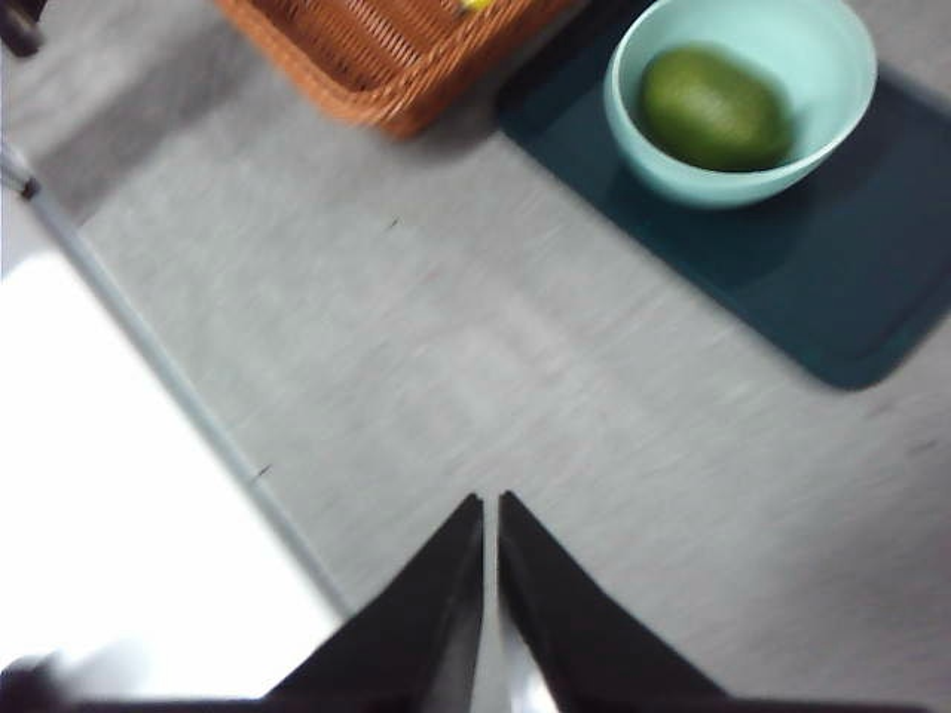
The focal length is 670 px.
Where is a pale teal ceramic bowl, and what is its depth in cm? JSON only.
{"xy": [810, 45], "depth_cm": 34.6}
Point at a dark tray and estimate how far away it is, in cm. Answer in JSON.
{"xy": [834, 268], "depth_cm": 34.2}
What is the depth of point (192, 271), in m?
0.42
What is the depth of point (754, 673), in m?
0.29
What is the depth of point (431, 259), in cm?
38.9
